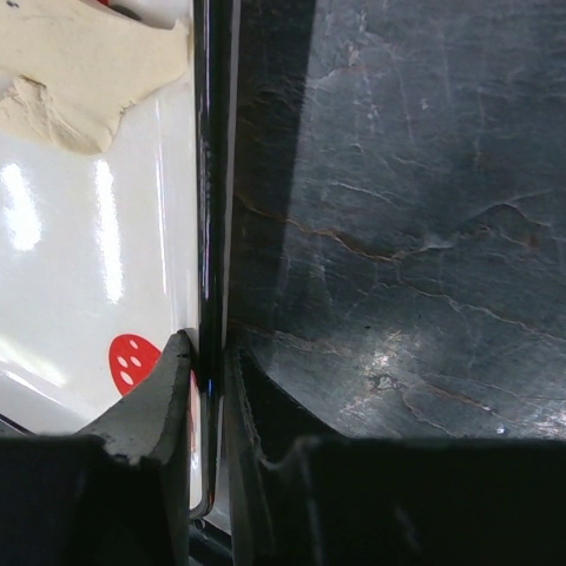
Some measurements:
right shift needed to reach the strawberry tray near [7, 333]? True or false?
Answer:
false
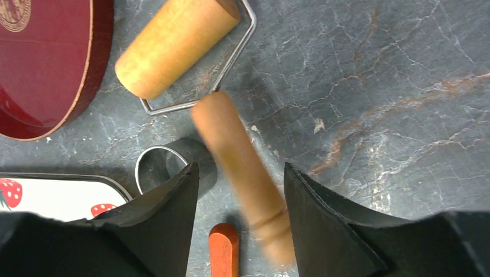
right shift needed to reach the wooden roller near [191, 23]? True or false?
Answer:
false
